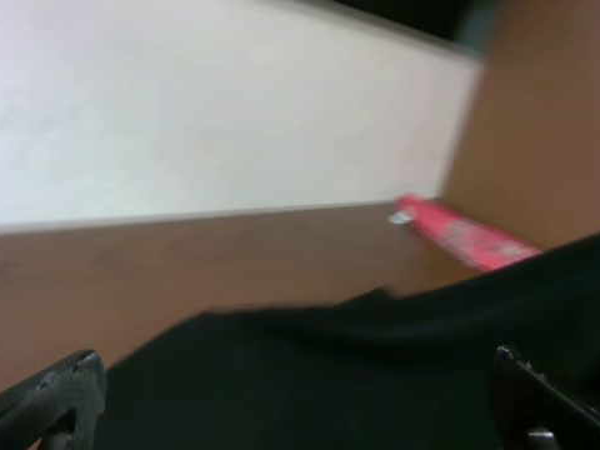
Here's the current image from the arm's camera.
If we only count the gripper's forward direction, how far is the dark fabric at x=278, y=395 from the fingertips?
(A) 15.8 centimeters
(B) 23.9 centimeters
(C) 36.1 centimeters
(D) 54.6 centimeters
(A) 15.8 centimeters
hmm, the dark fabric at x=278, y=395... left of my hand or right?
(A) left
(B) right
(A) left
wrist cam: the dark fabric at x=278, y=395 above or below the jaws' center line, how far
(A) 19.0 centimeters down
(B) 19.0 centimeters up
(A) 19.0 centimeters down
